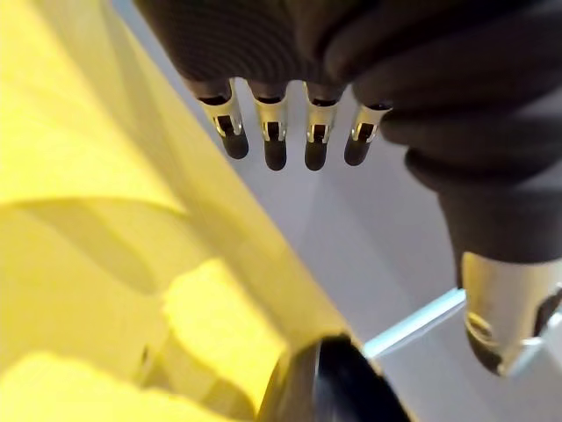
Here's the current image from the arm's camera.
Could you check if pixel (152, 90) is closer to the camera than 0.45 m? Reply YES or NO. YES.
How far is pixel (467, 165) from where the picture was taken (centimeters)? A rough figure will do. Around 6 cm.
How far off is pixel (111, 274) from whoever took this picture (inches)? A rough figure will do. Around 5 in.
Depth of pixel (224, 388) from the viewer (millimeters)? Around 135 mm.
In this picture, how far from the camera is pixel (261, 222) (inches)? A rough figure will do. Around 12 in.
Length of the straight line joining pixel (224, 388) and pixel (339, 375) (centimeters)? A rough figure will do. Around 7 cm.
